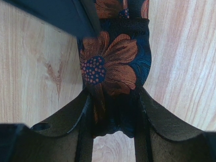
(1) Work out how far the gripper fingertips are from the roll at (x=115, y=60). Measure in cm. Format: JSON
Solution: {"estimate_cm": 3.4}
